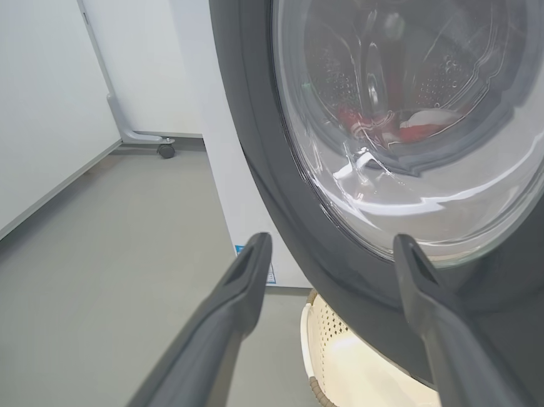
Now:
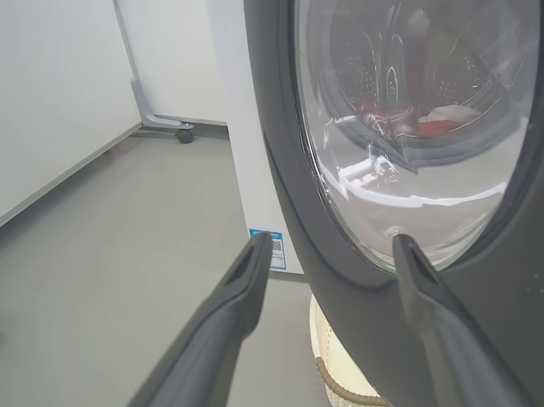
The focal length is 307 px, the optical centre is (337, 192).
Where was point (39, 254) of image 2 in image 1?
[20, 284]
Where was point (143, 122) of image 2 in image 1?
[123, 139]
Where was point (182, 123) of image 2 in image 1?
[162, 138]
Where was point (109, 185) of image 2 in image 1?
[90, 207]
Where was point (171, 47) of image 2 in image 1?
[146, 61]
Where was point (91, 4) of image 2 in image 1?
[61, 22]
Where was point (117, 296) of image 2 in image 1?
[103, 324]
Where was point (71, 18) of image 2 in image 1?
[40, 38]
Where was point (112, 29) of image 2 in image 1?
[85, 47]
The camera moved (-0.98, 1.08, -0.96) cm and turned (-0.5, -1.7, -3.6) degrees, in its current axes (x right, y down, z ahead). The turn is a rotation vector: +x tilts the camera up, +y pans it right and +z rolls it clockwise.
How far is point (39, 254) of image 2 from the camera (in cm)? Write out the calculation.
In image 1: (20, 284)
Lens distortion: too large to triangulate
Depth ≈ 65.6 cm
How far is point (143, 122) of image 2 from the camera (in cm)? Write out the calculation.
In image 1: (123, 139)
Lens distortion: small
Without the rotation = (123, 139) rotated by (0.5, 1.7, 3.6) degrees = (140, 124)
Shift in x = 140 - 143 = -3 px, too small to triangulate
Depth ≈ 111.1 cm
